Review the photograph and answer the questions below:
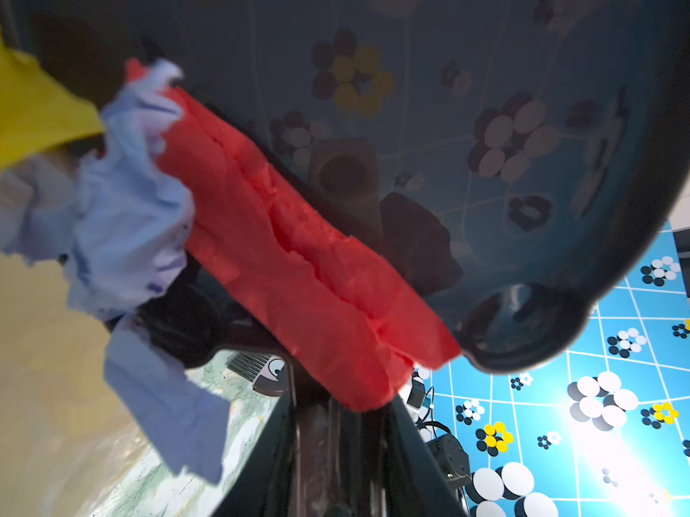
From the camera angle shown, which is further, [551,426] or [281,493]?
[551,426]

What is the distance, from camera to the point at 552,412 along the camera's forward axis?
2.762 feet

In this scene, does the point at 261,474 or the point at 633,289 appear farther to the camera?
the point at 633,289

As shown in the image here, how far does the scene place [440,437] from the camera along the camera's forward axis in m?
0.51

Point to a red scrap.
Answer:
[310,277]

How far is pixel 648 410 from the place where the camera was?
0.77m

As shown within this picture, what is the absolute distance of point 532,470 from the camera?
33.21 inches

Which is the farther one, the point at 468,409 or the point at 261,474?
the point at 468,409

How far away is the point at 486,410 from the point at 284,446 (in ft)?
3.32

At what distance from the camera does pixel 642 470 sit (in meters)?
0.76

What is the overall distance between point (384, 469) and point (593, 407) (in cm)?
103.8

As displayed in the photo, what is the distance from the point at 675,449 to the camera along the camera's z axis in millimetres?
746

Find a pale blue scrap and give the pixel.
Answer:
(121, 214)

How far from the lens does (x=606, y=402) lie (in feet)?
2.63

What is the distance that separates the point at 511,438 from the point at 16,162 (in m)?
1.09

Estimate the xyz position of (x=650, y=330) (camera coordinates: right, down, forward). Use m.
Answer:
(0.792, 0.175, 0.781)

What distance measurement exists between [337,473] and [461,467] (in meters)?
0.54

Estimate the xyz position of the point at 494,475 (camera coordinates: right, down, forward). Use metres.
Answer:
(0.424, 0.574, 0.872)

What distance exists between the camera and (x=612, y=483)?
30.77 inches
